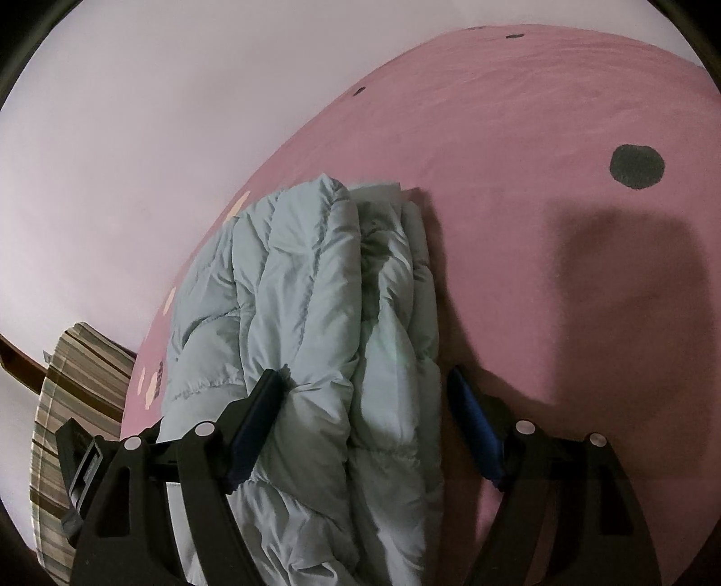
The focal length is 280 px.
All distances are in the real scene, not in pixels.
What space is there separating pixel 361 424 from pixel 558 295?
0.093 metres

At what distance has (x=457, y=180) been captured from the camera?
162mm

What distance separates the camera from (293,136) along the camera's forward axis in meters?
0.593

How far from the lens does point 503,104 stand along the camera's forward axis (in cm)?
17.0

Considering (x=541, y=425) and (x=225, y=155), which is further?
(x=225, y=155)

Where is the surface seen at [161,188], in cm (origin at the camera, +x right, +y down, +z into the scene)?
(-60.6, -34.4, 59.6)

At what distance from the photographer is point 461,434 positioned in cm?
9.5

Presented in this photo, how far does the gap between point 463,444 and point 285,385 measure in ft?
0.251

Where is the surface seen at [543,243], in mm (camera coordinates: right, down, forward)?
(82, -28, 106)

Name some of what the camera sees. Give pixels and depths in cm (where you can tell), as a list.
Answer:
- striped pillow [68,406]
- pink sheet [541,135]: 13.1 cm

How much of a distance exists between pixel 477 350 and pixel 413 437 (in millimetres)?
45

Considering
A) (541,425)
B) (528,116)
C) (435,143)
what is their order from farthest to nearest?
1. (435,143)
2. (528,116)
3. (541,425)

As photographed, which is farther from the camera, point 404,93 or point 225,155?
point 225,155

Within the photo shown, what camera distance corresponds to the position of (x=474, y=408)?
3.25 inches

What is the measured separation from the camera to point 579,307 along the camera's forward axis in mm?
84

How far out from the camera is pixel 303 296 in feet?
0.401

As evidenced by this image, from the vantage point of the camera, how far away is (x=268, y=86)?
50.1cm

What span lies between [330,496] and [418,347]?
0.226 ft
